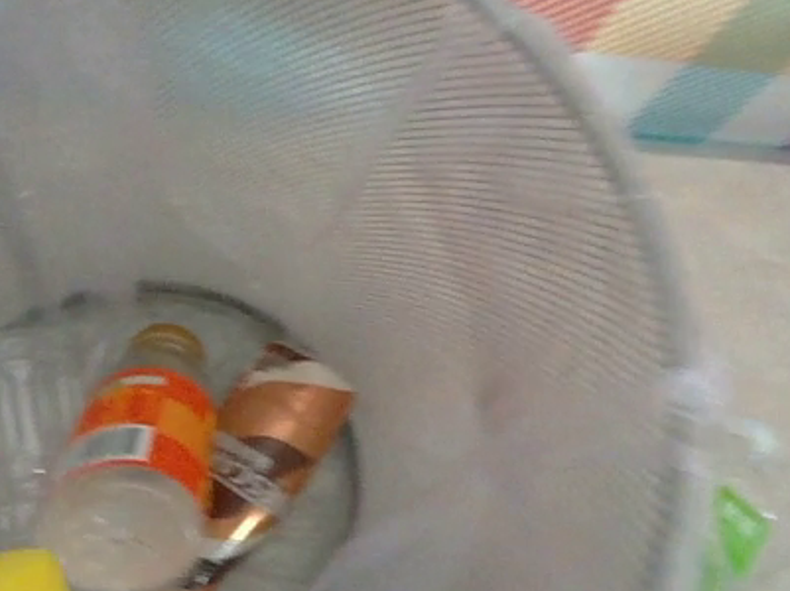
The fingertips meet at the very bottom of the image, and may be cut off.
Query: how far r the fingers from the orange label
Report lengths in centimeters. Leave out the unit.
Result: 24
